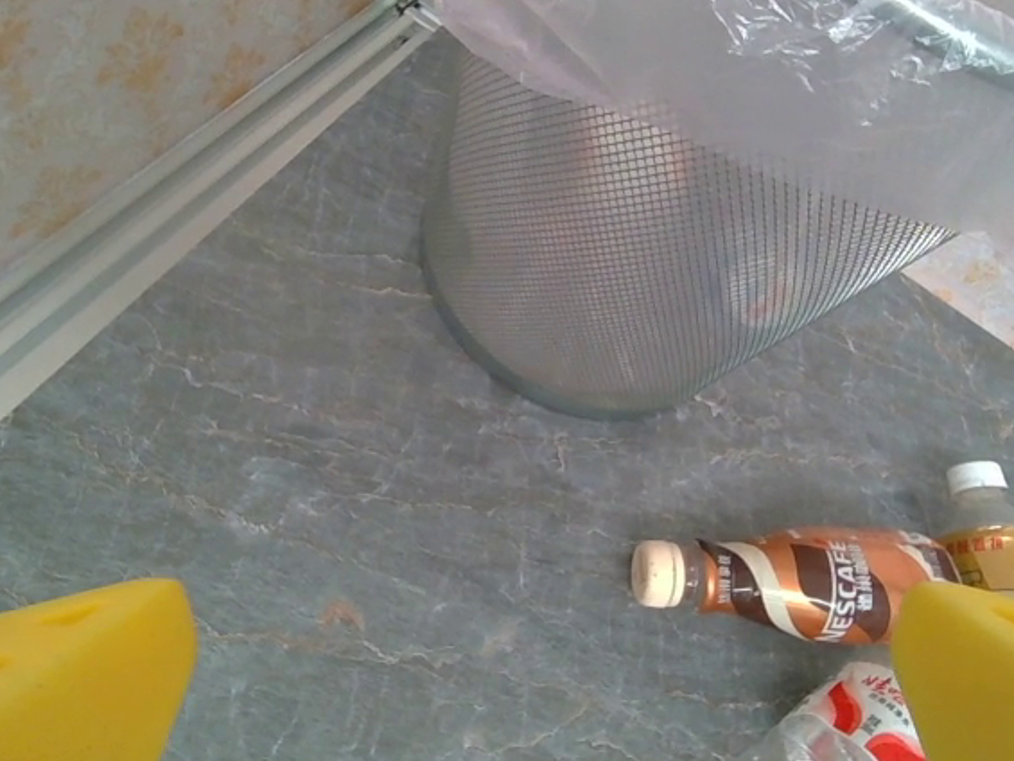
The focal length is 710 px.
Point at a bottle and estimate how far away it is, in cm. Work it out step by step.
Position in the image: (815, 584)
Endpoints: (795, 530), (795, 634)
Size in the image = 634 - 530 = 104 px
Real size ≈ 5.0 cm
Depth = focal length · real size / size in the image = 710 · 5.0 / 104 = 34.1 cm
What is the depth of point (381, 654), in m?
0.32
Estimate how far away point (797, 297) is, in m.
0.28
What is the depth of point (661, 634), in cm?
36.1
